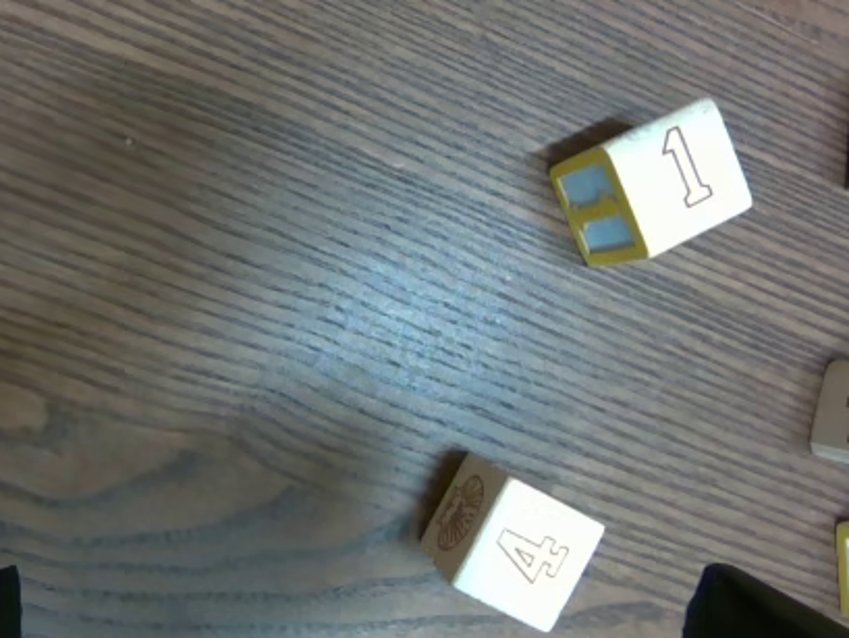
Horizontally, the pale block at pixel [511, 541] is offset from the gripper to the right.
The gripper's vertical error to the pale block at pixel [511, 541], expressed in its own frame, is 0.037 metres down.
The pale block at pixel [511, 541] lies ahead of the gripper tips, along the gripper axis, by 0.056 metres.
